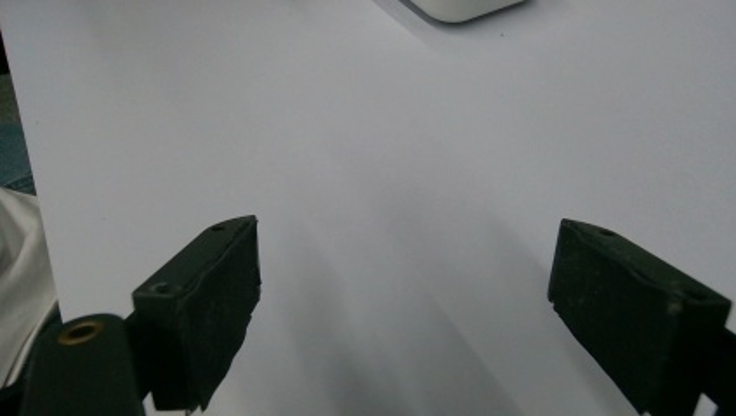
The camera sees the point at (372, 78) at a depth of 21.2 cm.
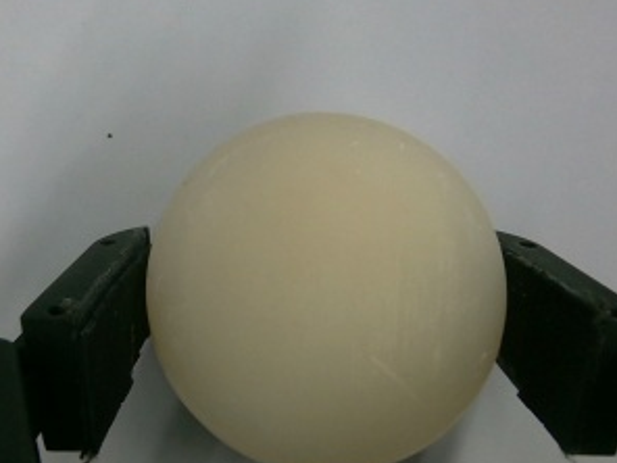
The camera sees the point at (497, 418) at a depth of 11.3 cm.
